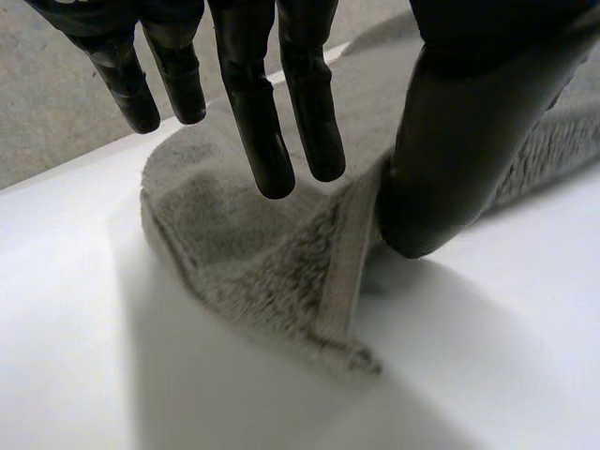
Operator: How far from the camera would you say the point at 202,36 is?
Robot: approximately 0.619 m
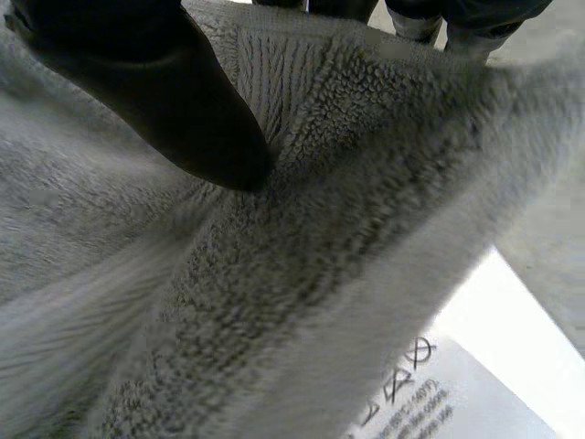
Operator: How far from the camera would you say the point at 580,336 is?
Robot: approximately 0.480 m
